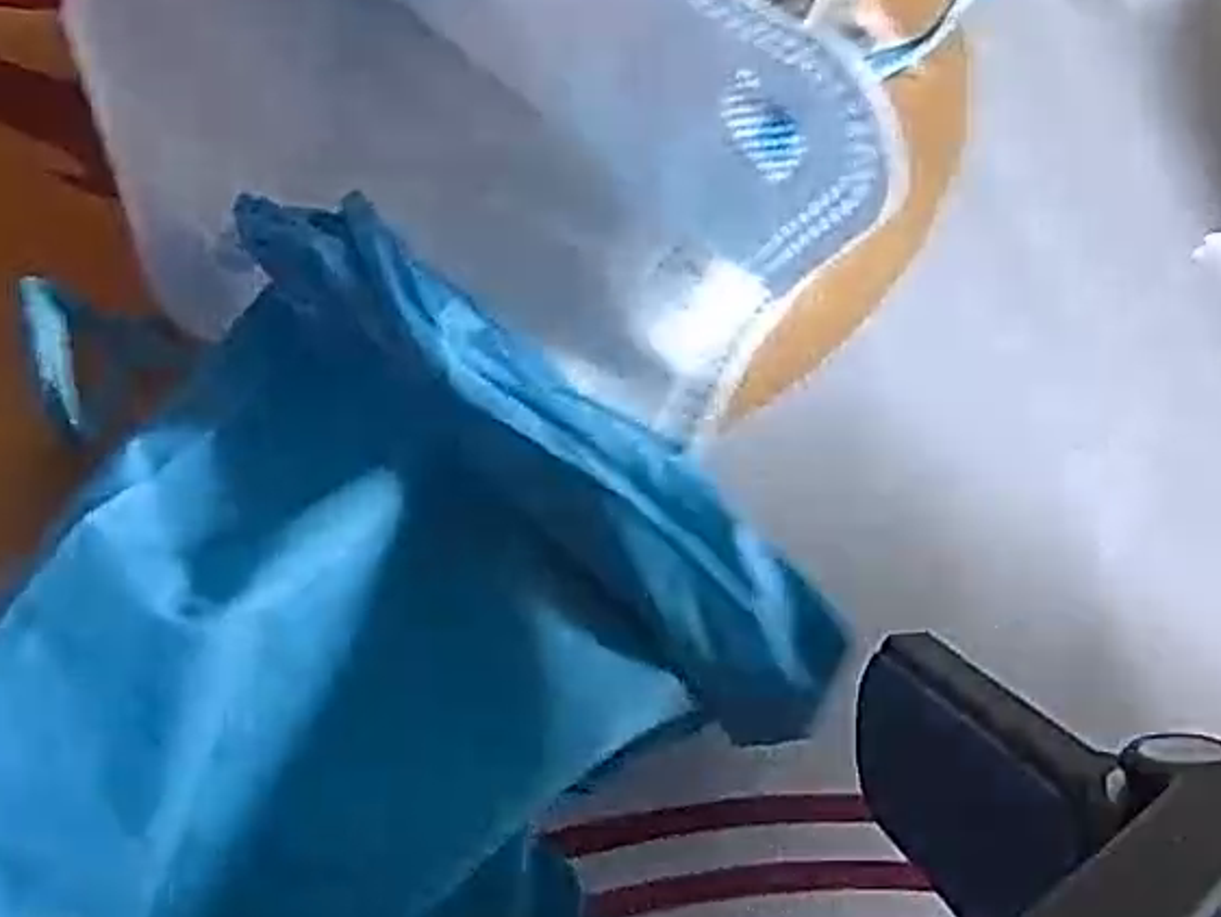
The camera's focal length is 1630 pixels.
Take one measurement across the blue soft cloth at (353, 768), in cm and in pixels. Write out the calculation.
True size ≈ 5.6 cm
Edge pixels: (32, 565), (579, 911)
Apparent size = √((579 − 32)² + (911 − 565)²) = 647 px
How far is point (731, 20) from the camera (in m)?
0.17
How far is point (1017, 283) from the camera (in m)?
0.21
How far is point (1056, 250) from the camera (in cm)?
21.8
